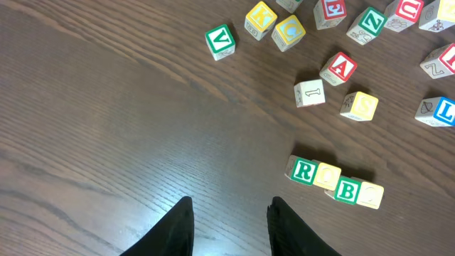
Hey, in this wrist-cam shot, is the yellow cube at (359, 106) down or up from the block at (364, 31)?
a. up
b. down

b

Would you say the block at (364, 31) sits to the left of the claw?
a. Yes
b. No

b

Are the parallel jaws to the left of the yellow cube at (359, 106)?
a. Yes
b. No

a

